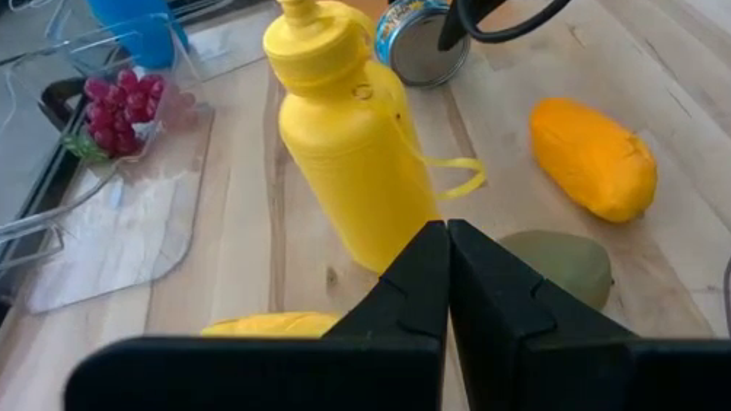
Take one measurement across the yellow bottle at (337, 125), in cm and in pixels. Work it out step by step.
Physical size ~ 6.9 cm
Edges: (295, 158), (397, 80)
Size in pixels = sqrt((397 - 295)**2 + (158 - 80)**2) = 128 px
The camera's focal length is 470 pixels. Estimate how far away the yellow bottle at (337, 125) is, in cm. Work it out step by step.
Depth = focal length * physical size / size in pixels = 470 * 6.9 / 128 = 25.3 cm
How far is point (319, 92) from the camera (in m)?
0.229
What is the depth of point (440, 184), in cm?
37.3
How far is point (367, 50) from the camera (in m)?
0.234
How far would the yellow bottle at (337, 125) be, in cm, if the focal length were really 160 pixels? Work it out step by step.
Depth = focal length * physical size / size in pixels = 160 * 6.9 / 128 = 8.6 cm
